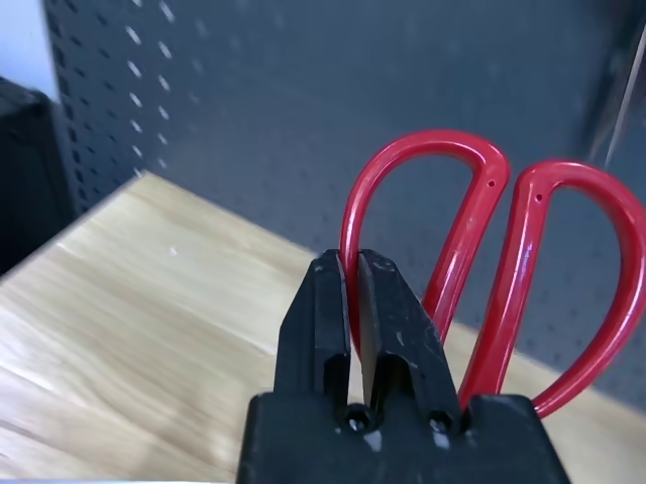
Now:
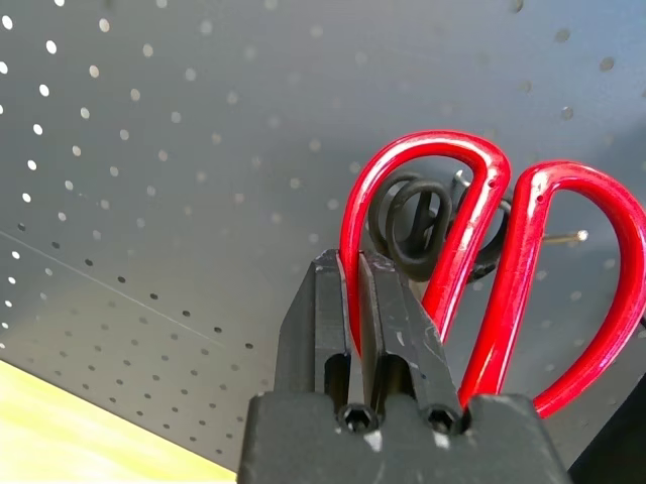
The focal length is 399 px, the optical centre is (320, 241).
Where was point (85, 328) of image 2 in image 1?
[232, 123]
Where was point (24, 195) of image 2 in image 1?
out of view
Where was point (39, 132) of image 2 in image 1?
out of view
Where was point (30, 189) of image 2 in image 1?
out of view
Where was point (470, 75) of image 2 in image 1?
out of view
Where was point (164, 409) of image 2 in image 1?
[313, 216]
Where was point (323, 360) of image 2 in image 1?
on the gripper
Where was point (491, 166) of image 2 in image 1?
moved
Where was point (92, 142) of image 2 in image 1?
out of view
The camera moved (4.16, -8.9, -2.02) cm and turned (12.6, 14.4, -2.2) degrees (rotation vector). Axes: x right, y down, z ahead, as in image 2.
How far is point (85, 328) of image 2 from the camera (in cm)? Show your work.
Match in image 1: (232, 123)
Lens distortion: small
Corrected for the turn = (232, 123) rotated by (-12.6, -14.4, 2.2) degrees = (128, 203)
Shift in y = 203 − 328 = -125 px
Pixels from centre = 203 − 241 = -38 px
Depth = (focal length × move down − pixels from centre × move ahead) ÷ shift = (399 × (-8.9) − (-38) × (-2.02)) ÷ (-125) = (-3551.1 − 76.76) ÷ (-125) = -3627.86 ÷ (-125) = 29.0 cm
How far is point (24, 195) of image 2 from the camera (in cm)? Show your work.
Match in image 1: out of view, so can't triangulate
Depth ≈ 24.5 cm
